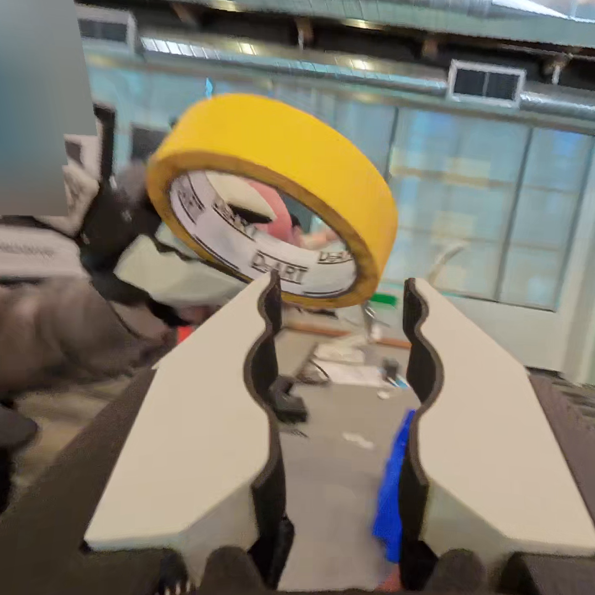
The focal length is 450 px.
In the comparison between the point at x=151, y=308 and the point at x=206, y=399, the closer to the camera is the point at x=206, y=399.
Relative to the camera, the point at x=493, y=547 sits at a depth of 2.3in.
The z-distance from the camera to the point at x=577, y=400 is 158.1in.
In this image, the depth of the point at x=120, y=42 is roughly 183.1in.
